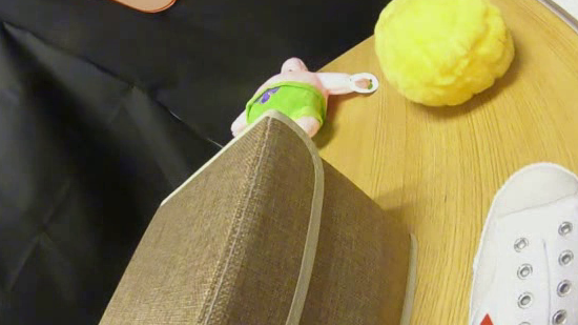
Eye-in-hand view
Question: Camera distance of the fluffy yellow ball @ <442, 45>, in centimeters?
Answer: around 28.6 centimeters

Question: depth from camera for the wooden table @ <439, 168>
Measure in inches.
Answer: around 12.6 inches

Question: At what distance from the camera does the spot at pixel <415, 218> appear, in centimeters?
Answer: around 30.6 centimeters

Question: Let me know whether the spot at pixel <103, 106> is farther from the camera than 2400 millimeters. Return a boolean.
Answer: false

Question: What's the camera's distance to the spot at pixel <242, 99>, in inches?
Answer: around 40.6 inches

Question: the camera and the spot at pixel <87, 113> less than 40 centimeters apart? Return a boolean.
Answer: false

